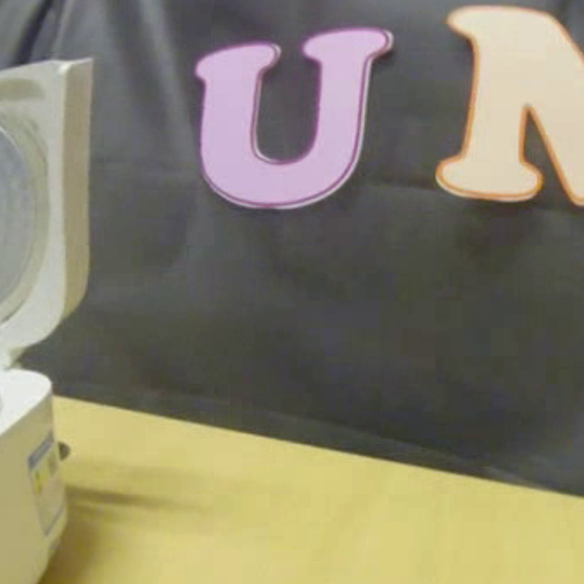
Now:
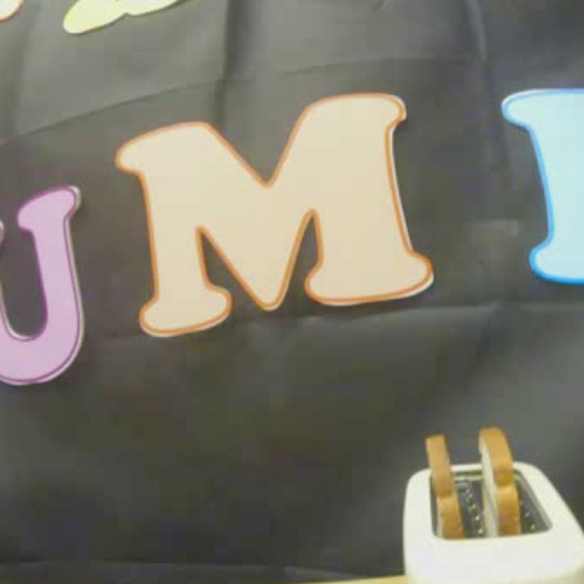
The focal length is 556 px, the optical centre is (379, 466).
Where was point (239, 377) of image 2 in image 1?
[515, 260]
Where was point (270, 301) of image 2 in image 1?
[582, 196]
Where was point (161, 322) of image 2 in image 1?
[460, 180]
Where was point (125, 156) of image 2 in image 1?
[458, 18]
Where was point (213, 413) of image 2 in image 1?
[485, 290]
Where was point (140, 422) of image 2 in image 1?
[397, 278]
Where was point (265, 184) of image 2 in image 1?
out of view
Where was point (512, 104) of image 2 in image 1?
out of view
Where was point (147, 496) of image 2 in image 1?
[374, 358]
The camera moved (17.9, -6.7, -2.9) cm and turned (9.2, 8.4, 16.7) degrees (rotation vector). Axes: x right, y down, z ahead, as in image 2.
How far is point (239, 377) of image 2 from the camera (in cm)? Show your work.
Same point in image 1: (515, 260)
Lens distortion: too large to triangulate
Depth ≈ 64.4 cm
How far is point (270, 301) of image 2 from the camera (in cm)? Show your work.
Same point in image 1: (582, 196)
Lens distortion: too large to triangulate
Depth ≈ 61.5 cm
